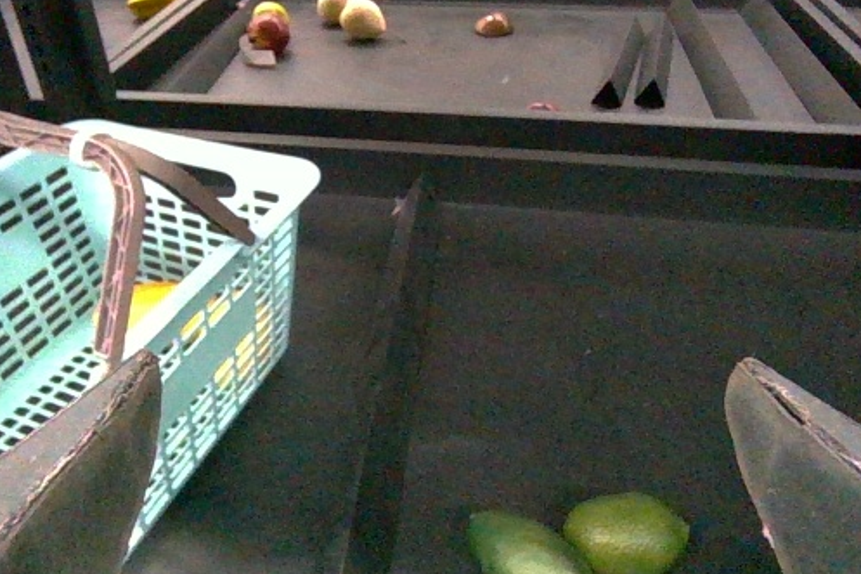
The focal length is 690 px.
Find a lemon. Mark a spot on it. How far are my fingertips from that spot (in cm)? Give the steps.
Where the fingertips would meet: at (441, 379), depth ≈ 10.0 cm
Lemon: at (631, 538), depth ≈ 45.3 cm
Forward = object depth - fingertip depth = 45.3 - 10.0 = 35.3 cm
Right of the fingertips ≈ 15.4 cm
Down from the fingertips ≈ 18.5 cm
Total distance = sqrt(forward^2 + right^2 + down^2) = sqrt(35.3^2 + 15.4^2 + 18.5^2) = 42.7 cm
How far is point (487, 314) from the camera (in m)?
0.710
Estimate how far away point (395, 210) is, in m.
0.887
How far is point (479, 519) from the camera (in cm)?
48.0
